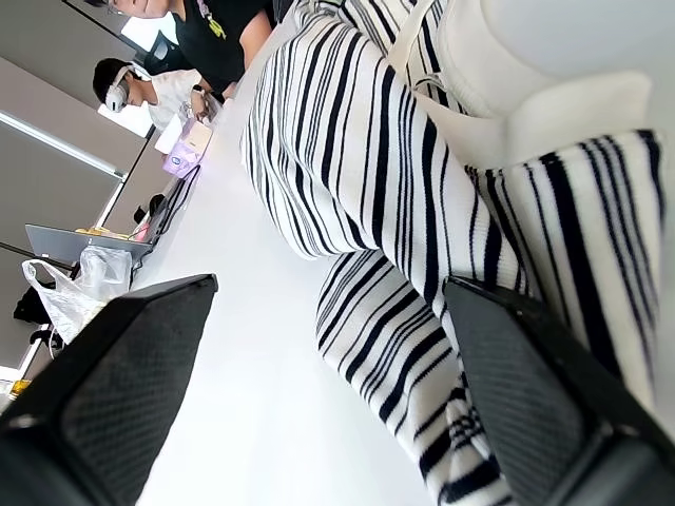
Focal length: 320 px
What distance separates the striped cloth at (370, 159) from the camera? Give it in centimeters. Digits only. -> 11.2
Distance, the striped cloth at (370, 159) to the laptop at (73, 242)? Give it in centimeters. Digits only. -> 90.3
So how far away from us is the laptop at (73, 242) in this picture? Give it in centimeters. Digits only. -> 75.3
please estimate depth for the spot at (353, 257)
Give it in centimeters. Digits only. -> 14.7
